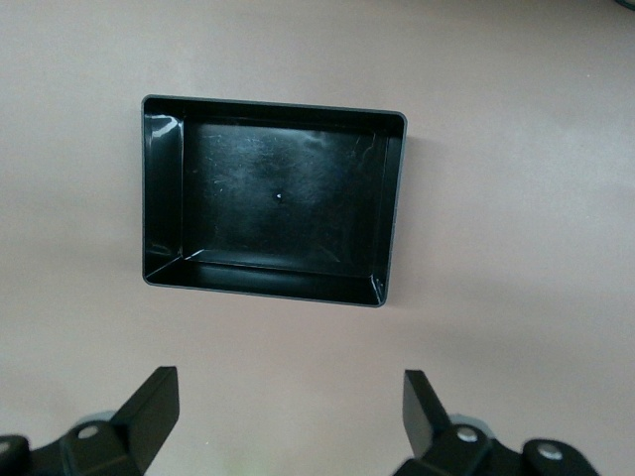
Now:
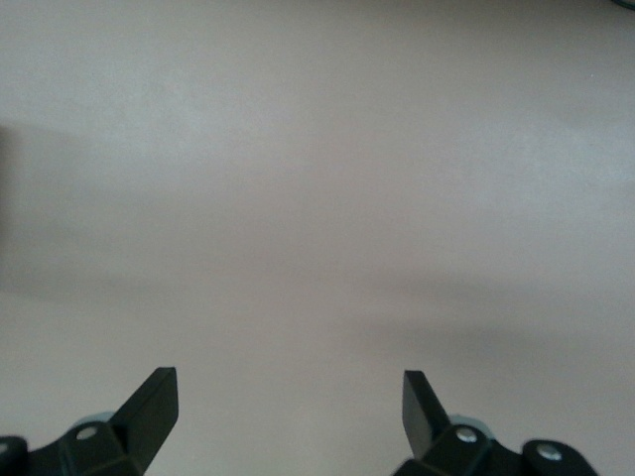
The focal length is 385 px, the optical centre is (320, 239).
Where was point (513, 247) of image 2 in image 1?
[496, 241]
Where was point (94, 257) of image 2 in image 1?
[98, 223]
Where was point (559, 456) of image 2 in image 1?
on the gripper
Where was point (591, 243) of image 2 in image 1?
[575, 243]
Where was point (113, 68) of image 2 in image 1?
[123, 45]
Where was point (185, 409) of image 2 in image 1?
hidden
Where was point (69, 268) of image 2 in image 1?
[75, 231]
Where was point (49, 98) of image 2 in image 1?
[62, 71]
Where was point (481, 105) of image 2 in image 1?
[474, 99]
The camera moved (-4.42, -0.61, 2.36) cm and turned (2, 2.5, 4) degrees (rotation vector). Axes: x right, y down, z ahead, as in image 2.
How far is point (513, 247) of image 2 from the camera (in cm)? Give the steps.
Same point in image 1: (496, 241)
Lens distortion: small
With the camera's turn undone = (496, 241) rotated by (-2, -2.5, -4) degrees = (476, 243)
Shift in x = 476 - 513 = -37 px
Pixels from centre = 476 - 320 = 156 px
Depth = (focal length · move right - pixels from centre · move ahead) / shift = (385 · (-4.42) - 156 · 2.36) / (-37) = (-1701.7 - 368.16) / (-37) = -2069.86 / (-37) = 55.9 cm
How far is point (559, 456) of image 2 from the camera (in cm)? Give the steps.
Same point in image 1: it moves with the camera, so can't triangulate
Depth ≈ 9.3 cm
